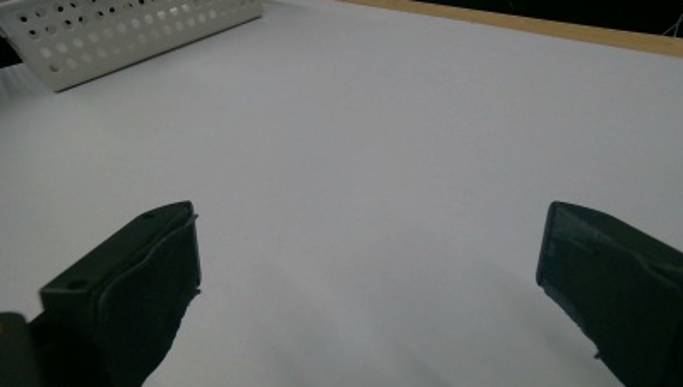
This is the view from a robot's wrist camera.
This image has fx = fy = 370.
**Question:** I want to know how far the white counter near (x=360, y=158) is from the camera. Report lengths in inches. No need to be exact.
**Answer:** About 9 inches from the camera.

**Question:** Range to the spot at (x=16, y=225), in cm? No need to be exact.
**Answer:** Roughly 21 centimeters.

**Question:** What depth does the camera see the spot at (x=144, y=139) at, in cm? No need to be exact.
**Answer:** 27 centimeters.

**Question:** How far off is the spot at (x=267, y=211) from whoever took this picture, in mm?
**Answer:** 194 millimeters.

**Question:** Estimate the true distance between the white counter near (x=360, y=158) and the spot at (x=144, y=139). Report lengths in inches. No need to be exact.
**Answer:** The distance is about 6 inches.

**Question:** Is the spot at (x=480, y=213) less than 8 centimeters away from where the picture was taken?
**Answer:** no

